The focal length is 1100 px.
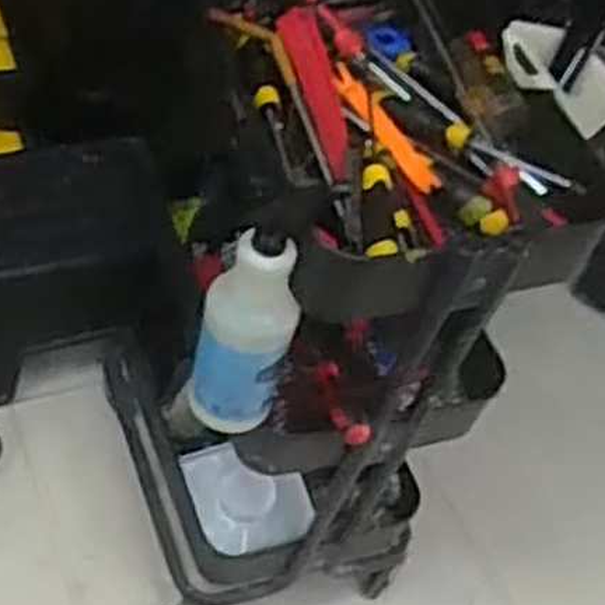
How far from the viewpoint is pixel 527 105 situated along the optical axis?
1.110m

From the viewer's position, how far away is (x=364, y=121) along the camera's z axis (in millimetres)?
1140

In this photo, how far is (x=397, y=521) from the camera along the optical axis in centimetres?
146.4

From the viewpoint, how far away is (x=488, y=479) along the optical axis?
2.195m

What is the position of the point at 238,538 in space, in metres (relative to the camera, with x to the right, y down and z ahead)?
(-0.084, 0.312, 1.436)

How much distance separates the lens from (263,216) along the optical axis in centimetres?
94.5

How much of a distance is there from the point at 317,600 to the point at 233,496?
25.9 centimetres

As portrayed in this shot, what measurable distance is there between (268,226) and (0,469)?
0.837m

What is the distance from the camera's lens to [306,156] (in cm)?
110.8

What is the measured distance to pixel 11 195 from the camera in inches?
66.39

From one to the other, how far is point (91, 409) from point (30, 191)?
0.354m

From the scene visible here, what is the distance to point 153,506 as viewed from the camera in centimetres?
150.8

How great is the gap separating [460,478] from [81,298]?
0.942 m

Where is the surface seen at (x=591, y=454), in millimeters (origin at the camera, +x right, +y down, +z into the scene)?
(538, 290, 2156)

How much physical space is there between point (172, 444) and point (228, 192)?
0.364 metres

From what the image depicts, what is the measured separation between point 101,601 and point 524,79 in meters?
0.903

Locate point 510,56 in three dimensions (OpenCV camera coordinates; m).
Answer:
(0.200, -0.240, 1.144)

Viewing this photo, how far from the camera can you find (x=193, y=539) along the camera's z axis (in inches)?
57.64
